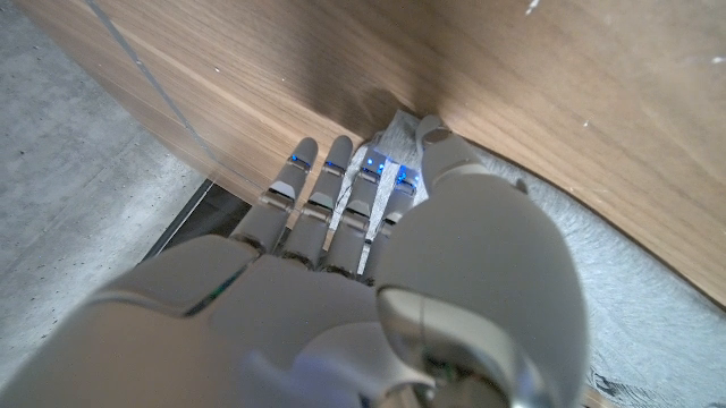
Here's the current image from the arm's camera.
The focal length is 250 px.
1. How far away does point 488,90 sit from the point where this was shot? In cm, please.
10.0 centimeters
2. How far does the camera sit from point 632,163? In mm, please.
95 millimeters
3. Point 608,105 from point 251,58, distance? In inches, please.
6.7 inches
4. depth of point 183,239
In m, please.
0.679 meters
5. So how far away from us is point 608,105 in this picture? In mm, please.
85 millimeters
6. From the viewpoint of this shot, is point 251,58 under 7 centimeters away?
no
